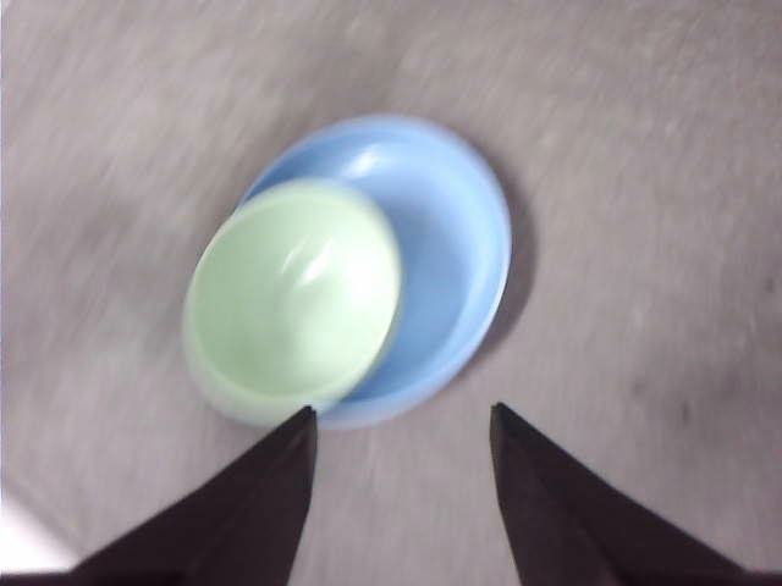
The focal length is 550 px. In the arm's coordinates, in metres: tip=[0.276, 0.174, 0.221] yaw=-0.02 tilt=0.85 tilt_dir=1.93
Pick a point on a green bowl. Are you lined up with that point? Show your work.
Green bowl: pixel (291, 302)
Where the gripper would land if lowered straight down: (542, 484)
Error right in the picture: about -0.150 m
Error up in the picture: about 0.114 m
Picture right, in the arm's axes = (cos(yaw), sin(yaw)) = (cos(-0.02), sin(-0.02)) = (1.000, -0.020)
Picture up, in the arm's axes = (-sin(yaw), cos(yaw)) = (0.020, 1.000)
Move = error right * picture right + error up * picture up = -0.150 * (1.000, -0.020) + 0.114 * (0.020, 1.000) = (-0.148, 0.117) m
Goal = tip + move = (0.276, 0.174) + (-0.148, 0.117) = (0.128, 0.291) m
Distance to move = sqrt((-0.148)^2 + 0.117^2) = 0.189 m
Lined up (within 0.02 m)? 0.189 >= 0.02, so no
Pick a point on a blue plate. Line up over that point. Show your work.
Blue plate: pixel (438, 192)
Where the gripper would land if lowered straight down: (542, 484)
Error right in the picture: about -0.048 m
Error up in the picture: about 0.177 m
Picture right, in the arm's axes = (cos(yaw), sin(yaw)) = (cos(-0.02), sin(-0.02)) = (1.000, -0.020)
Picture up, in the arm's axes = (-sin(yaw), cos(yaw)) = (0.020, 1.000)
Move = error right * picture right + error up * picture up = -0.048 * (1.000, -0.020) + 0.177 * (0.020, 1.000) = (-0.044, 0.178) m
Goal = tip + move = (0.276, 0.174) + (-0.044, 0.178) = (0.232, 0.352) m
Distance to move = sqrt((-0.044)^2 + 0.178^2) = 0.183 m
Already lined up (within 0.02 m)? 0.183 >= 0.02, so no
